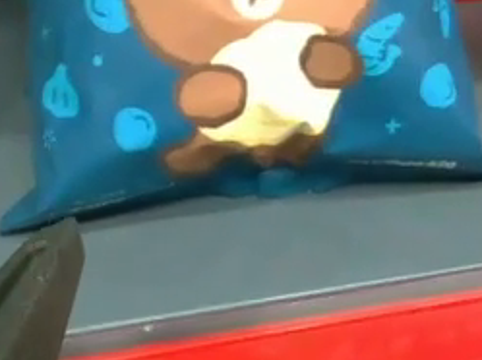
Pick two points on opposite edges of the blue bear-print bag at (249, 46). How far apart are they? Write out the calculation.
True span ≈ 16.7 cm
Edges: (31, 72), (457, 23)
Span in the image = √((457 - 31)² + (72 - 23)²) = 429 px
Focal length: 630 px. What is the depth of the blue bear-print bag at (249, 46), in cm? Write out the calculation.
Distance from the camera = focal length · true span / span in the image = 630 · 16.7 / 429 = 24.5 cm
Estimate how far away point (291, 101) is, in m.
0.232
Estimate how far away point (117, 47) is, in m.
0.223
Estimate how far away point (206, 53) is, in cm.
22.5
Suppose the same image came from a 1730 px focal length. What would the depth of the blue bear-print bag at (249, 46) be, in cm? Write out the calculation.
Distance from the camera = focal length · true span / span in the image = 1730 · 16.7 / 429 = 67.3 cm
